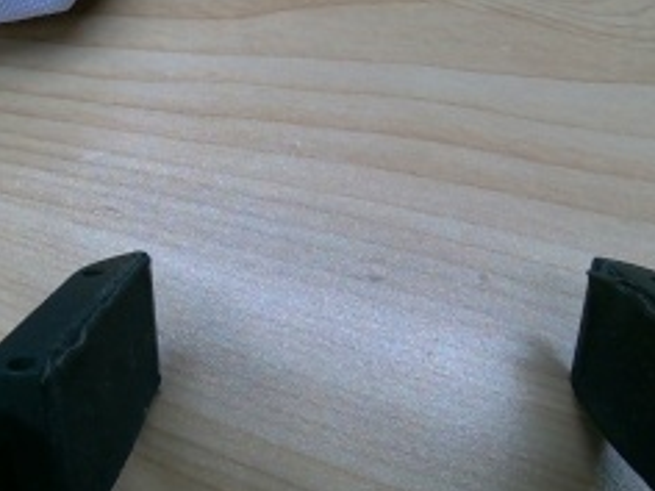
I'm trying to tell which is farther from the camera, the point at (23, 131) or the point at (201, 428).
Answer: the point at (23, 131)
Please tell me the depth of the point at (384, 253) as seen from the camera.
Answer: 12 centimeters
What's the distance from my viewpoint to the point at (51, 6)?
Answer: 13 centimeters
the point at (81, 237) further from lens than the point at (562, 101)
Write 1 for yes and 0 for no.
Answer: 0
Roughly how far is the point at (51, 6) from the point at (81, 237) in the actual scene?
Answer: 6 centimeters
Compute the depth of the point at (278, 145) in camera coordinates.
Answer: 13 centimeters
